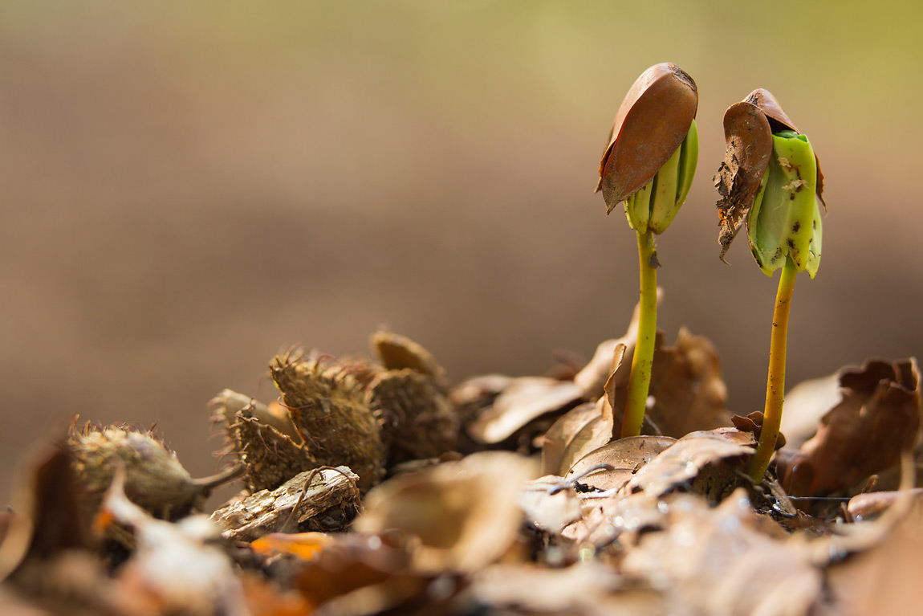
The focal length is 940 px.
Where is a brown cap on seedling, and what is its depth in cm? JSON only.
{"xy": [748, 158], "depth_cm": 9.5}
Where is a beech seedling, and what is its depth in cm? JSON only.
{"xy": [773, 222], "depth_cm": 9.7}
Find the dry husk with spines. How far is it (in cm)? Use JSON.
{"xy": [331, 416], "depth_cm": 11.3}
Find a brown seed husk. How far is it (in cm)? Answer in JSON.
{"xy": [646, 130], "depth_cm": 9.8}
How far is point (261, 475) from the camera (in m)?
0.109
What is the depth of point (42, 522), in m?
0.075
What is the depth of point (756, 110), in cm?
9.5
